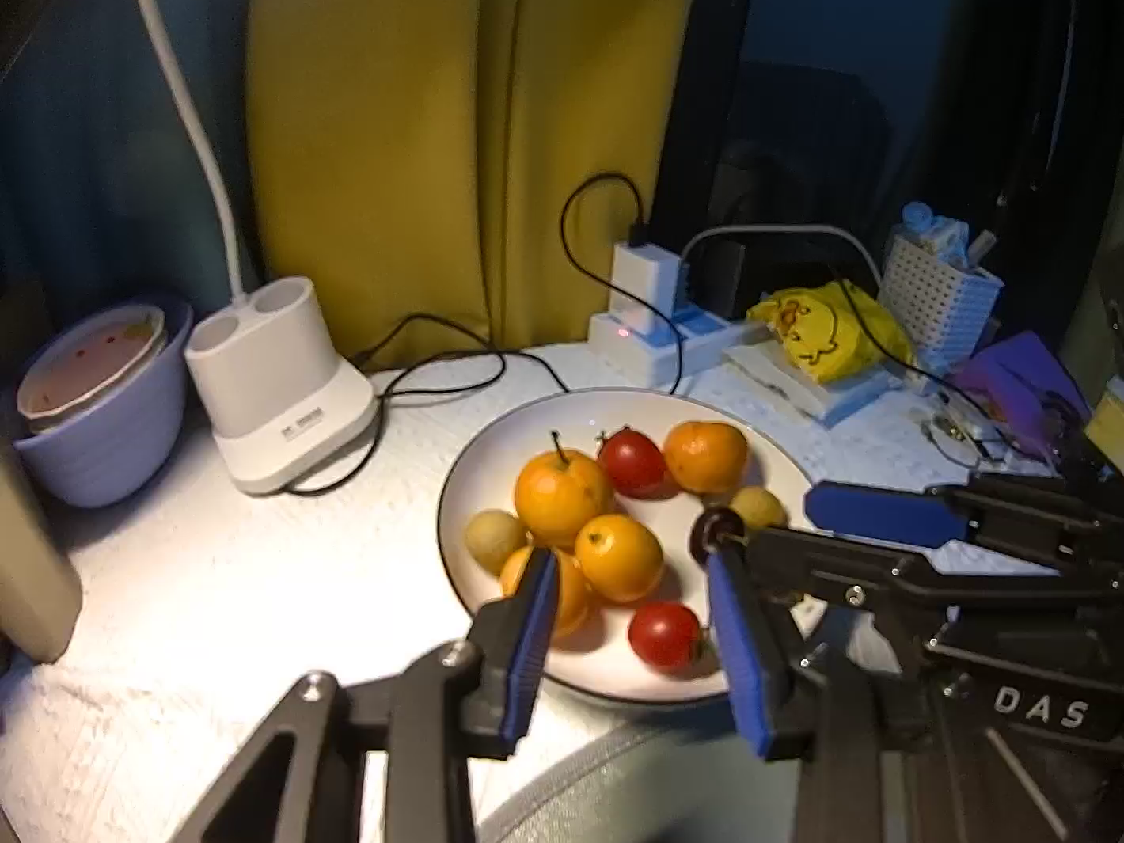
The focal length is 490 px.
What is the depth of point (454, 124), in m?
0.21
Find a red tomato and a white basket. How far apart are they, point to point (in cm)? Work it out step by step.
Red tomato: at (666, 636), depth: about 15.9 cm
White basket: at (943, 308), depth: about 36.4 cm
Offset across the image: about 33.3 cm
Depth offset = 36.4 - 15.9 = 20.5 cm
Total distance = sqrt(offset across the image^2 + depth offset^2) = sqrt(33.3^2 + 20.5^2) = 39.1 cm
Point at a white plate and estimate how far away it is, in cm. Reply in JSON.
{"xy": [595, 662], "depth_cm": 16.9}
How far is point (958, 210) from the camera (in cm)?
61.0
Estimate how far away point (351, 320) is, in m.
0.28
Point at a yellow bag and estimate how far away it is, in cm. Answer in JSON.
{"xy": [815, 325], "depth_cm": 32.2}
